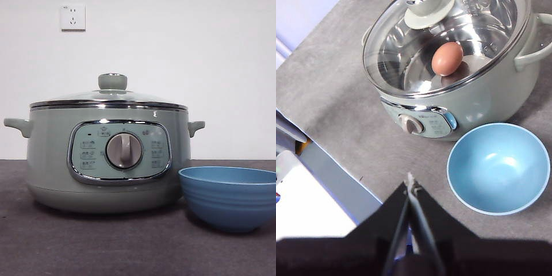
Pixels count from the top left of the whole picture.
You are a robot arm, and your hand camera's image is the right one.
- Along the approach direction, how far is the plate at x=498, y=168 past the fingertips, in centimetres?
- Around 20.7cm to go.
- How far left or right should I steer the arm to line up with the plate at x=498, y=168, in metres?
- Around 0.123m to the right.
